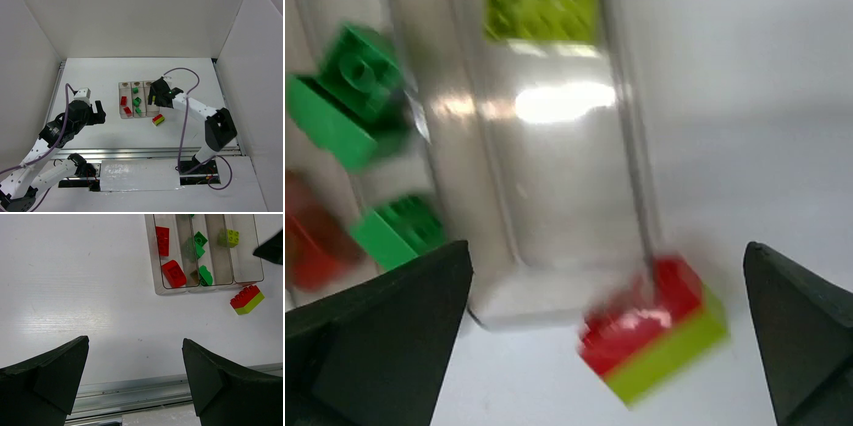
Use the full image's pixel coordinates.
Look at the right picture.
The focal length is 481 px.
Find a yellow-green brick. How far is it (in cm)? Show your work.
Position in the image: (540, 3)
Endpoints: (486, 5), (598, 7)
Apparent span = sqrt((598 - 486)**2 + (7 - 5)**2) = 112 px
Real span ~ 4.7 cm
Distance from the camera = focal length * real span / apparent span = 481 * 4.7 / 112 = 20.2 cm
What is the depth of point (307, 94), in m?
0.209
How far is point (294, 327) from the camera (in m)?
0.081
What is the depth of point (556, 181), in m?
0.241
